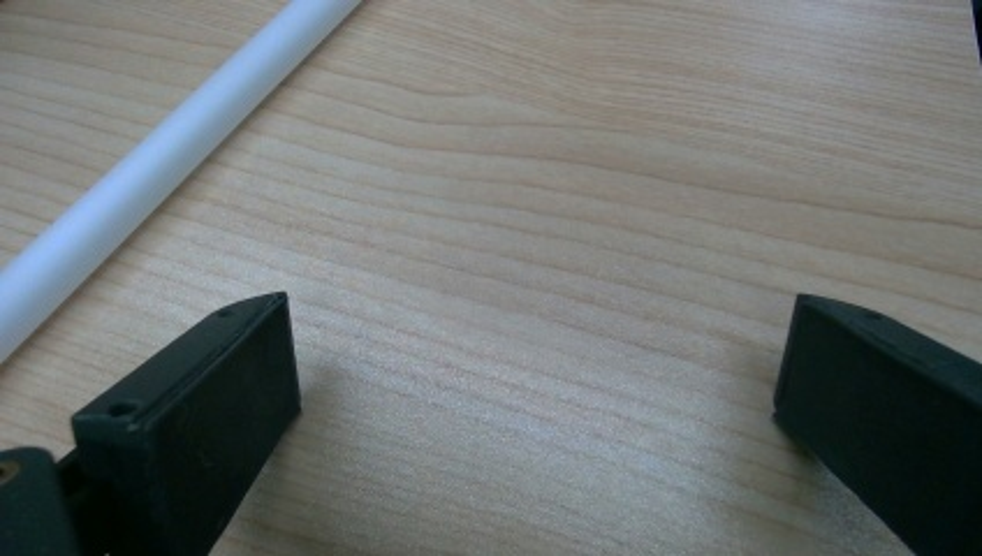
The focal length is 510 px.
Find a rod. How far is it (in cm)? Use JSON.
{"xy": [174, 140], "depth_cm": 12.0}
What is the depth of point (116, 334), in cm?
10.9
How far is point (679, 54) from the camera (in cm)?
14.3
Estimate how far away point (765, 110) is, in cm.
13.4
